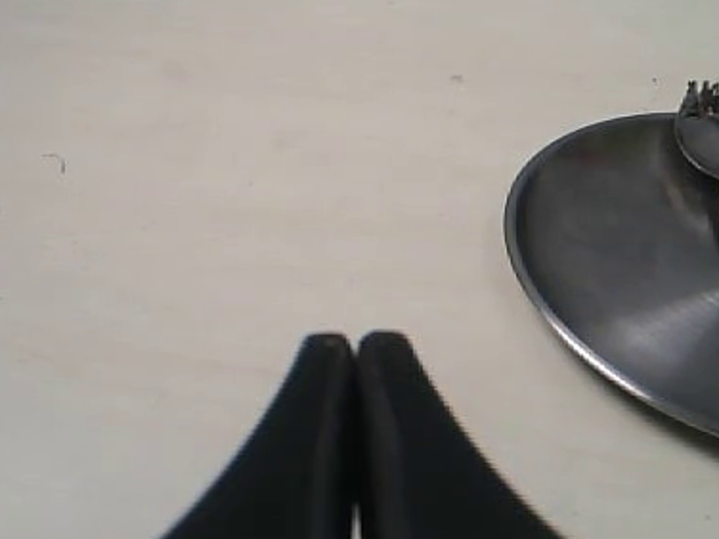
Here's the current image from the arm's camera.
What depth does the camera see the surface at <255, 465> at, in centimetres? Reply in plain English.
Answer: The range from the camera to the surface at <255, 465> is 8.7 centimetres.
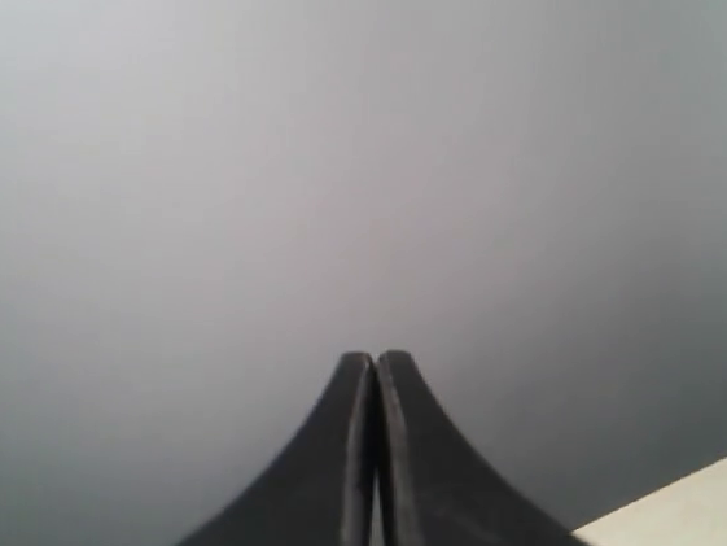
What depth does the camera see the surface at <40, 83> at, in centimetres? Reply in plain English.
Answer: The range from the camera to the surface at <40, 83> is 68.6 centimetres.
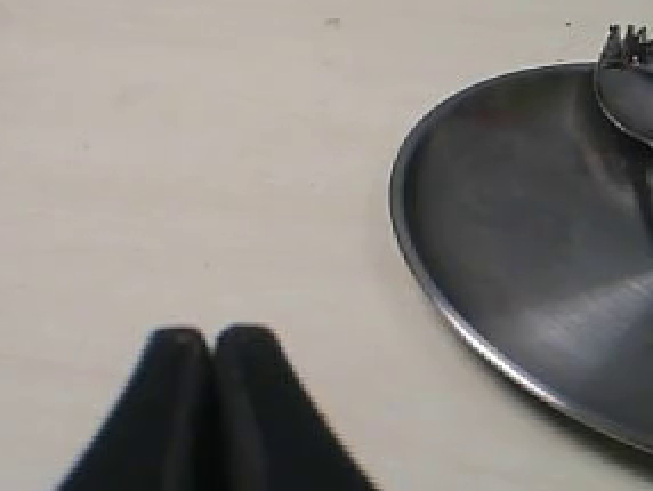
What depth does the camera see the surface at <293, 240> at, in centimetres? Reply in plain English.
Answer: The range from the camera to the surface at <293, 240> is 39.8 centimetres.
